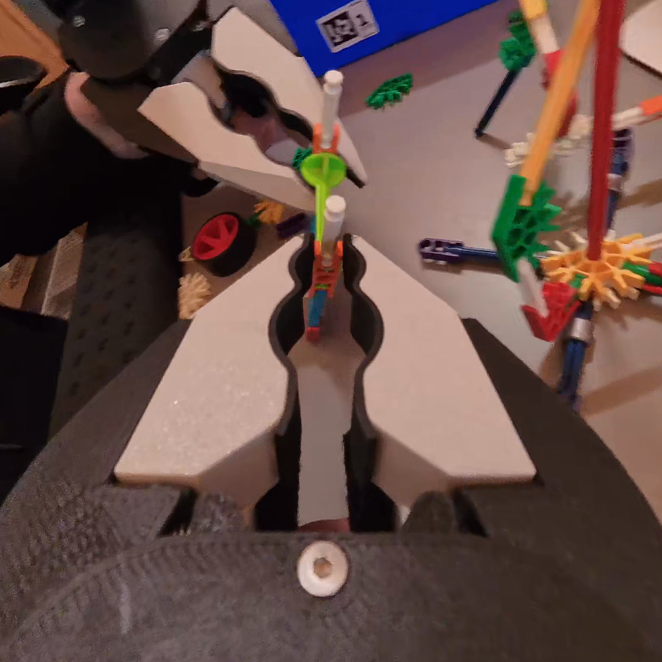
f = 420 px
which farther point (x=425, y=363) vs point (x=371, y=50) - Point (x=371, y=50)
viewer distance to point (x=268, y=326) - 9 centimeters
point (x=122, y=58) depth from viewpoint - 18 centimeters
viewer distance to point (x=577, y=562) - 6 centimeters
